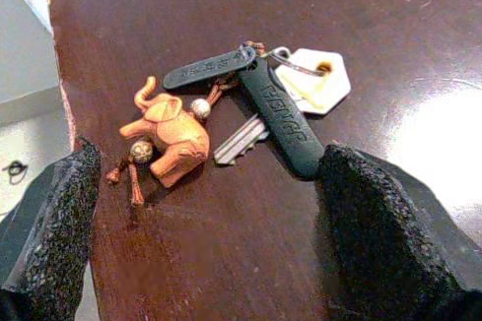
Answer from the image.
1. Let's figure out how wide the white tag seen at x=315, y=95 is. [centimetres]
2.0 centimetres.
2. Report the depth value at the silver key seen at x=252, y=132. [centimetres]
12.3 centimetres.
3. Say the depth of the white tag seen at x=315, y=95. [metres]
0.123 metres.
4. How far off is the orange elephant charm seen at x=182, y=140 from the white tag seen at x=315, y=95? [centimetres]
4.5 centimetres.
